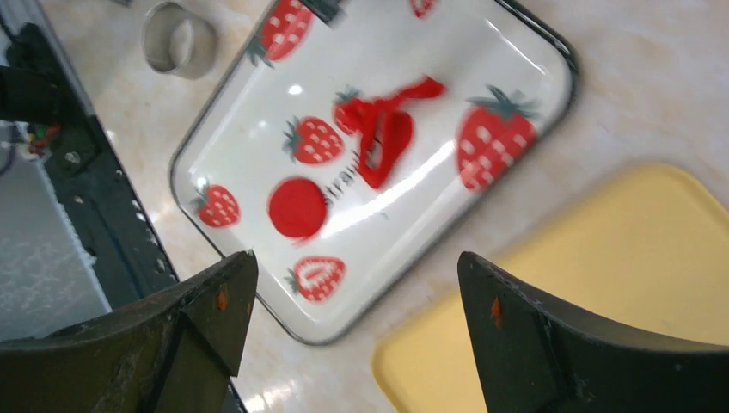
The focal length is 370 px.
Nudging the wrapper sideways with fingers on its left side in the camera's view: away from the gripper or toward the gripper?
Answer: toward the gripper
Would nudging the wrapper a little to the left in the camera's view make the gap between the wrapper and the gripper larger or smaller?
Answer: larger
